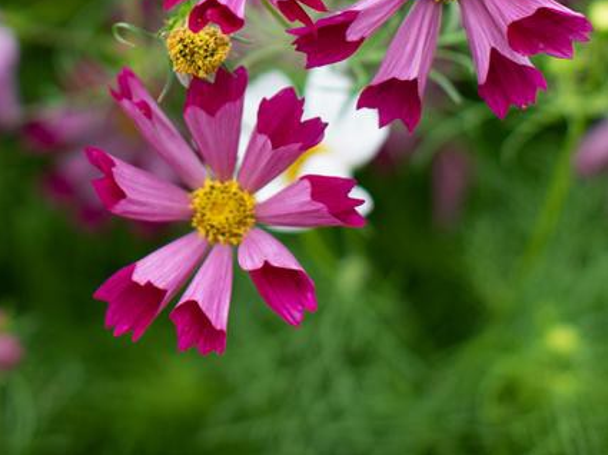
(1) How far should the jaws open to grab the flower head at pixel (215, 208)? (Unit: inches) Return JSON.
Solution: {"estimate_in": 2.6}
